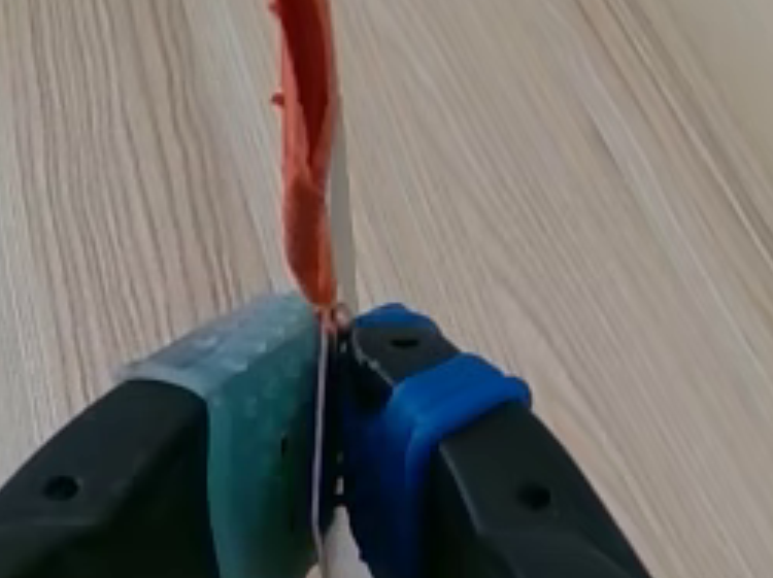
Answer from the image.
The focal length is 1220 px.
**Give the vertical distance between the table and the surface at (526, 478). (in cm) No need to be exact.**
Approx. 27 cm

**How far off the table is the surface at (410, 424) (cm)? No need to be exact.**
Approx. 27 cm

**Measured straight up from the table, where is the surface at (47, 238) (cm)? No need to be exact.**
Approx. 0 cm

